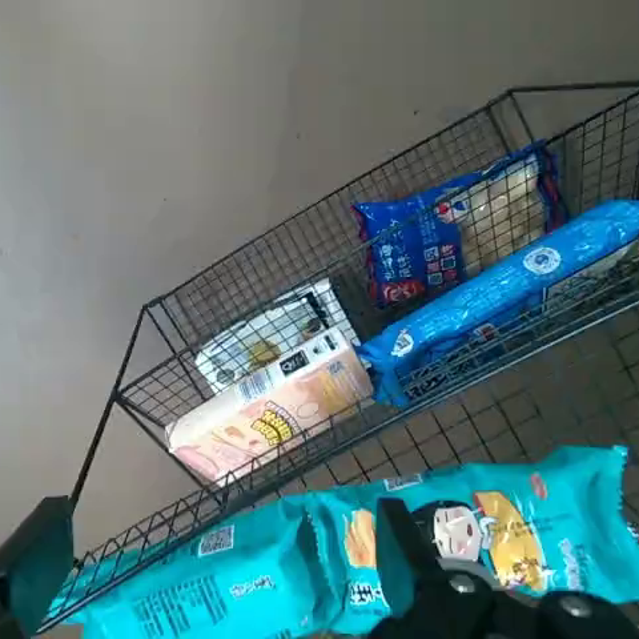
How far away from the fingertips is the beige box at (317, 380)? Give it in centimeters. That's about 23 cm.
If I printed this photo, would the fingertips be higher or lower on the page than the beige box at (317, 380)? In the photo, the fingertips appear lower than the beige box at (317, 380).
